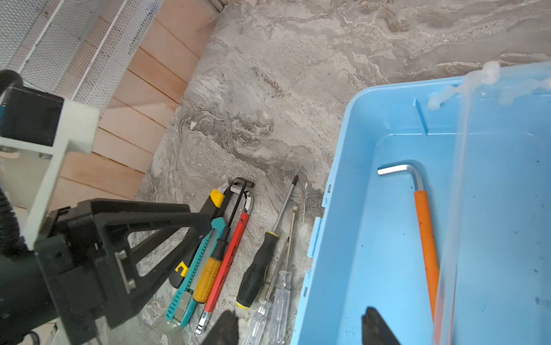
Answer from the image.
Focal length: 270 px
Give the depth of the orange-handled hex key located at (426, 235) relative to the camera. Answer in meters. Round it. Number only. 0.22
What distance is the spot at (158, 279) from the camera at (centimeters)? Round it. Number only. 20
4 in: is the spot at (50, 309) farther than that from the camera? yes
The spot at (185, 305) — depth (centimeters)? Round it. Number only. 39
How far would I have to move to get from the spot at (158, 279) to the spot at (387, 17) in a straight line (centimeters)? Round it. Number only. 38
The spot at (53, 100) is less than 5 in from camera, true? no
